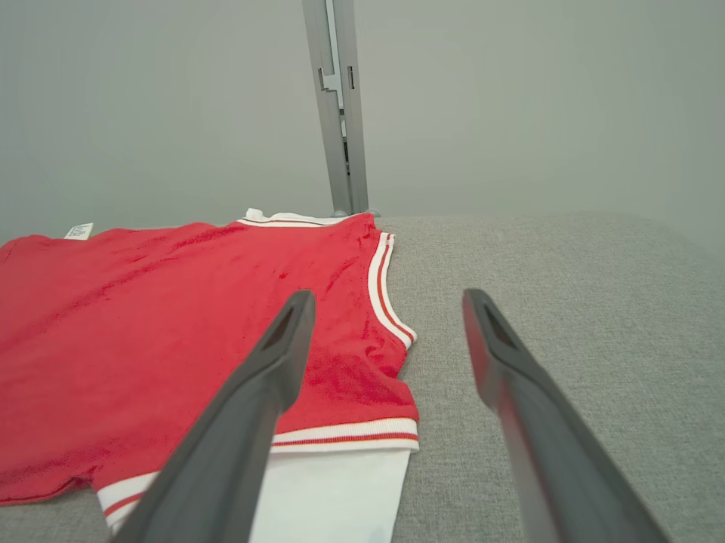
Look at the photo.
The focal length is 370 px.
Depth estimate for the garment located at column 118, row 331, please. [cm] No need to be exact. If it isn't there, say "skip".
28

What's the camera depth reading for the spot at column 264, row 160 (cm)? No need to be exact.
71

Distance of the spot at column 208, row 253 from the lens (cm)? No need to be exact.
37

